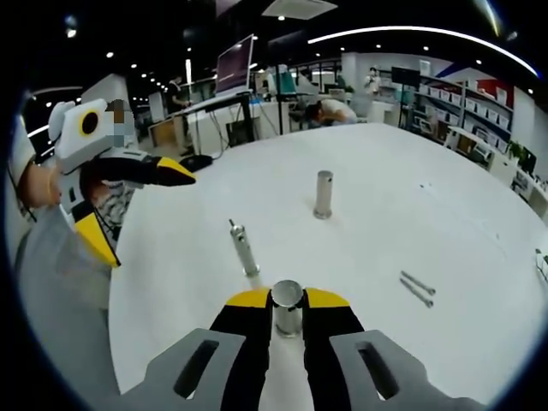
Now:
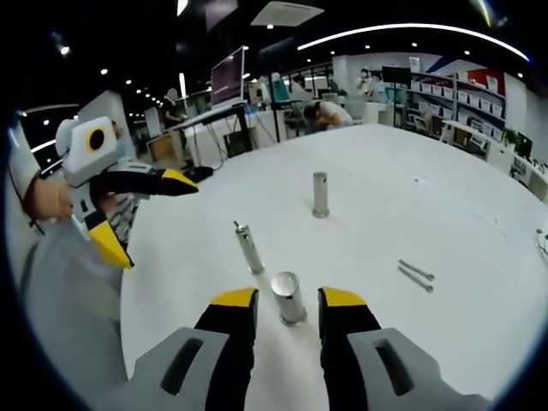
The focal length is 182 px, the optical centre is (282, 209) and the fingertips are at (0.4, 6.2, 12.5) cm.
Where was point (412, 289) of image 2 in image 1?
[413, 303]
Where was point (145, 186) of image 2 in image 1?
[139, 174]
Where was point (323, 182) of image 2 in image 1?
[328, 182]
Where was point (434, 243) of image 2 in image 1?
[437, 255]
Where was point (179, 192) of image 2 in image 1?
[174, 182]
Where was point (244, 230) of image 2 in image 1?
[239, 232]
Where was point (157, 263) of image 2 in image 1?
[149, 256]
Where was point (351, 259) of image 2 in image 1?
[351, 266]
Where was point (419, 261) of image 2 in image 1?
[421, 273]
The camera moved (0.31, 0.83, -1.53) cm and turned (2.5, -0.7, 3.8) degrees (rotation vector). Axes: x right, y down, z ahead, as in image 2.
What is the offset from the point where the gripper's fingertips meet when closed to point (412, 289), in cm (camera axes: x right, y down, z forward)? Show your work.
Same point in image 1: (413, 303)
Lens distortion: too large to triangulate
Depth by eye ~ 14.3 cm
Right of the camera ~ 13.8 cm
Down from the camera ~ 8.6 cm
Offset = (right, down, depth) - fingertips = (13.8, 8.6, 14.3) - (0.4, 6.2, 12.5) = (13.4, 2.4, 1.8) cm
Is that point where the fingertips would close? no
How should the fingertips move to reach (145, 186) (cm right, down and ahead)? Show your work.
Same point in image 1: (139, 174)
Lens distortion: too large to triangulate
Depth by eye ~ 16.8 cm
Right of the camera ~ -16.2 cm
Down from the camera ~ -2.7 cm
Offset = (right, down, depth) - fingertips = (-16.2, -2.7, 16.8) - (0.4, 6.2, 12.5) = (-16.6, -8.9, 4.3) cm
Is that point where the fingertips would close? no
